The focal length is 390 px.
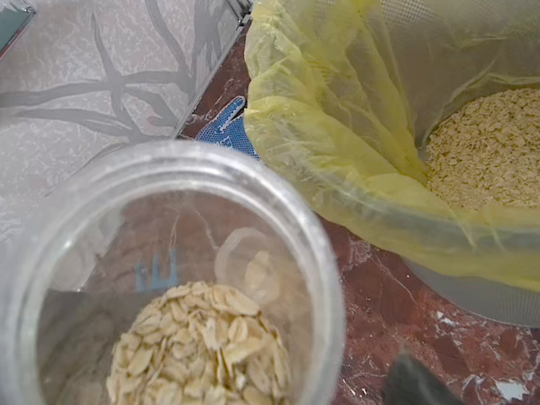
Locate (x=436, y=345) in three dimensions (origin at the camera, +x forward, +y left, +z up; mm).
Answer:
(418, -153, -123)

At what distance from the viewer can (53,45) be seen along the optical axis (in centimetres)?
55.0

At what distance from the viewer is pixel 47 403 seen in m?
0.074

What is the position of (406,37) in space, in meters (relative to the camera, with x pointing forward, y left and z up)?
(0.363, -0.122, 0.143)

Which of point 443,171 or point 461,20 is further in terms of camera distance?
point 443,171

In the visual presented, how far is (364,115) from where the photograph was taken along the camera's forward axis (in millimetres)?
359

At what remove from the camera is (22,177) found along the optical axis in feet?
1.923

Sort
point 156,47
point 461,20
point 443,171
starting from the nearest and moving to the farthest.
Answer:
1. point 461,20
2. point 443,171
3. point 156,47

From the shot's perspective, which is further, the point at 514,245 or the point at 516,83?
the point at 516,83

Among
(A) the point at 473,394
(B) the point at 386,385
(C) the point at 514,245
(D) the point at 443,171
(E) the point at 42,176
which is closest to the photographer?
(B) the point at 386,385

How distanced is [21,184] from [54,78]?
0.567ft

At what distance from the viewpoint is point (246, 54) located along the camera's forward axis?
26.6 cm

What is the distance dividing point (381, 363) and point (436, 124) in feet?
0.807

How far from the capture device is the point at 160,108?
74.1 cm

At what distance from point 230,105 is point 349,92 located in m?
0.352

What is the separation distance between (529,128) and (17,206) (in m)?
0.697

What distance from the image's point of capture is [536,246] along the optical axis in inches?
6.16

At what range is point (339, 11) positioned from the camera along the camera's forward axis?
0.306 meters

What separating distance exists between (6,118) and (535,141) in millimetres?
669

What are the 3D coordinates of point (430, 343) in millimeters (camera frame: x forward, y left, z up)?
(421, -148, -122)

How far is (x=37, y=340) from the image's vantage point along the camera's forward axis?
6.8 cm
